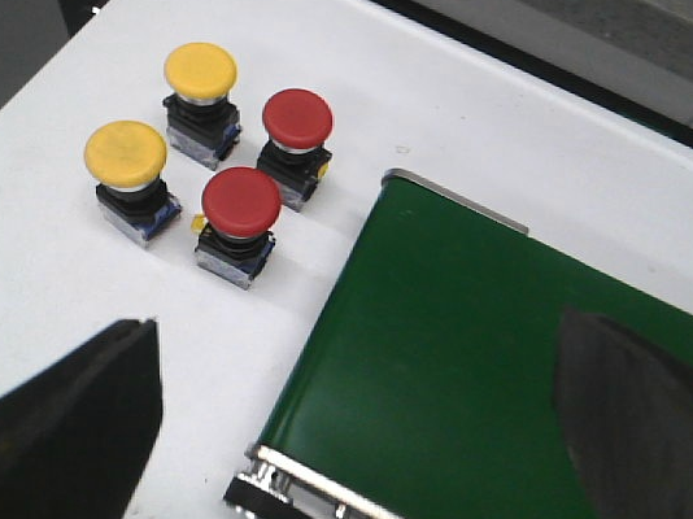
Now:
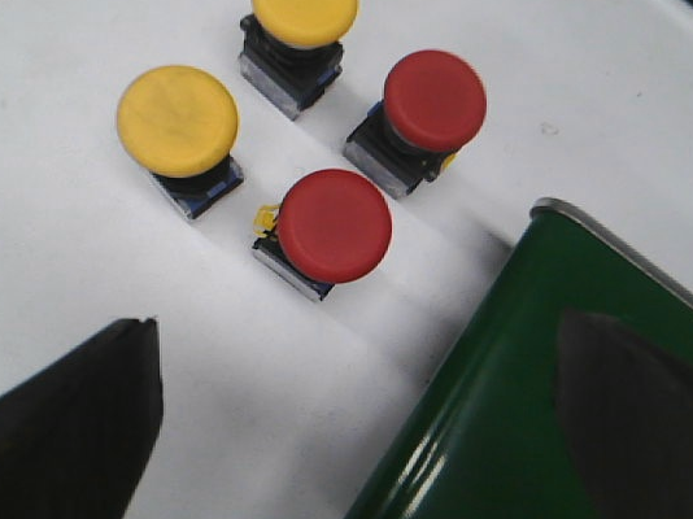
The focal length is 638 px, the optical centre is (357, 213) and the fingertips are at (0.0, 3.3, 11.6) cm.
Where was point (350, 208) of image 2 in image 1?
[249, 185]
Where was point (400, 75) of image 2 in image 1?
[271, 105]
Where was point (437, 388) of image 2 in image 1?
[330, 300]
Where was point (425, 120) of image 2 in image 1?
[291, 128]
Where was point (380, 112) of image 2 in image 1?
[269, 142]
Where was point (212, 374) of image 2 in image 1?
[176, 353]
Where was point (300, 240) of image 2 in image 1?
[218, 211]
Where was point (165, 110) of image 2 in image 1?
[116, 146]
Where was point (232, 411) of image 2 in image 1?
[197, 378]
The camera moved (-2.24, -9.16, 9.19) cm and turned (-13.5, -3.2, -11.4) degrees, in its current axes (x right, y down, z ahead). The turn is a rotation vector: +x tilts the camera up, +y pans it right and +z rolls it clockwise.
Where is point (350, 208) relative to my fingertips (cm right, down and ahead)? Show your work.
In image 1: (249, 185)
Lens distortion: small
With the camera's turn undone = (249, 185) rotated by (13.5, 3.2, 11.4) degrees = (305, 13)
Parallax in y = 13 - 208 = -195 px
Pixels from centre = 13 - 213 = -200 px
Depth = (focal length * move down - pixels from centre * move ahead) / parallax = (638 * (-9.16) - (-200) * 9.19) / (-195) = (-5844.08 - (-1838)) / (-195) = -4006.08 / (-195) = 20.5 cm
Right of the camera = (x - centre x) * depth / focal length = (350 - 357) * 20.5 / 638 = -0.2 cm
Down from the camera = (y - centre y) * depth / focal length = (208 - 213) * 20.5 / 638 = -0.2 cm
From the fingertips = (right, down, depth) - fingertips = (-0.2, -0.2, 20.5) - (0.0, 3.3, 11.6) = (-0.2, -3.5, 8.9) cm
If I closed now, would that point be between the fingertips? no
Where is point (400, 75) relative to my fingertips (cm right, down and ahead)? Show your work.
In image 1: (271, 105)
Lens distortion: small
With the camera's turn undone = (271, 105) rotated by (13.5, 3.2, 11.4) degrees = (342, -70)
Parallax in y = -70 - 75 = -145 px
Pixels from centre = -70 - 213 = -283 px
Depth = (focal length * move down - pixels from centre * move ahead) / parallax = (638 * (-9.16) - (-283) * 9.19) / (-145) = (-5844.08 - (-2600.77)) / (-145) = -3243.31 / (-145) = 22.4 cm
Right of the camera = (x - centre x) * depth / focal length = (400 - 357) * 22.4 / 638 = 1.5 cm
Down from the camera = (y - centre y) * depth / focal length = (75 - 213) * 22.4 / 638 = -4.8 cm
From the fingertips = (right, down, depth) - fingertips = (1.5, -4.8, 22.4) - (0.0, 3.3, 11.6) = (1.5, -8.1, 10.8) cm
If I closed now, would that point be between the fingertips? no
